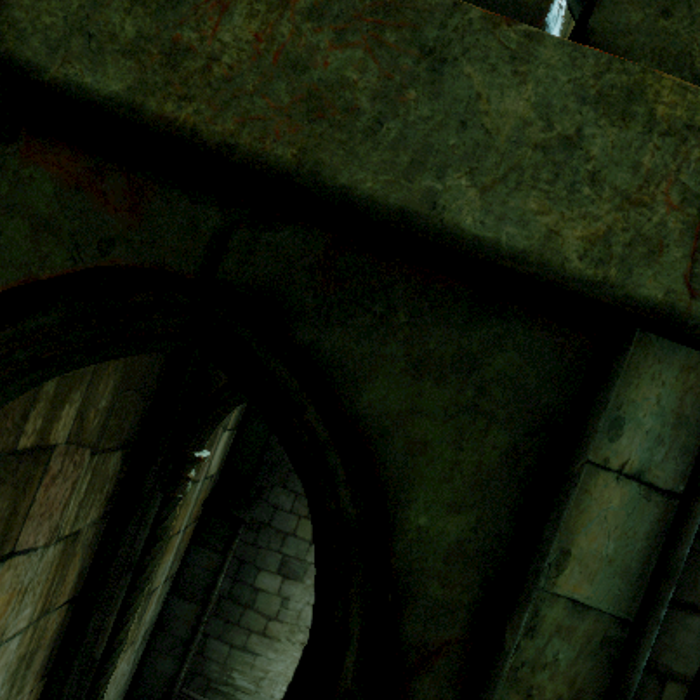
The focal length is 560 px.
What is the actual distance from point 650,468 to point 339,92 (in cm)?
164

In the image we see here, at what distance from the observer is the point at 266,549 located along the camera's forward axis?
1016cm

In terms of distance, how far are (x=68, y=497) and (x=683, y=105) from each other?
5.19 m

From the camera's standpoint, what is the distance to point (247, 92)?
1930mm

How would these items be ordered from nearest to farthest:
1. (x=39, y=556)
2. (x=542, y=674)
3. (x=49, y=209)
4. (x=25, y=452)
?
(x=542, y=674)
(x=49, y=209)
(x=25, y=452)
(x=39, y=556)

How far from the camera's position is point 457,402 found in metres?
1.96

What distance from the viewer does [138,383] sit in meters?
5.54

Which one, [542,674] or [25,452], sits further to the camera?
[25,452]

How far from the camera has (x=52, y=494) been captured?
15.4ft

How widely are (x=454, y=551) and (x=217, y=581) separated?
8.63 m

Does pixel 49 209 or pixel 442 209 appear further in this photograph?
pixel 49 209

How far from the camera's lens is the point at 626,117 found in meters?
1.85

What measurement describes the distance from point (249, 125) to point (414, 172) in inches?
22.1

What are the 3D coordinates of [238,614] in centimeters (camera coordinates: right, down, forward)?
(-206, 498, 1008)

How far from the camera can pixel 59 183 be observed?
213 cm

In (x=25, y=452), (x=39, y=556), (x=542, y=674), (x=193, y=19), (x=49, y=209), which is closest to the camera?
(x=542, y=674)

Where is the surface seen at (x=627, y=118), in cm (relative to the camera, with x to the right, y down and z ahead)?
(91, -74, 185)

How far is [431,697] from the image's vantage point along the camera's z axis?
1858mm

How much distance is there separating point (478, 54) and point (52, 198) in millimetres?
1566

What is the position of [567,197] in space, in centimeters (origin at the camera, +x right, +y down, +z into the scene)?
(72, -49, 184)

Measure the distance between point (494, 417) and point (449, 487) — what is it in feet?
0.97

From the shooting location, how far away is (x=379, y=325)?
79.0 inches

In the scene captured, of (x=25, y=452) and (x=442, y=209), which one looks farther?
(x=25, y=452)
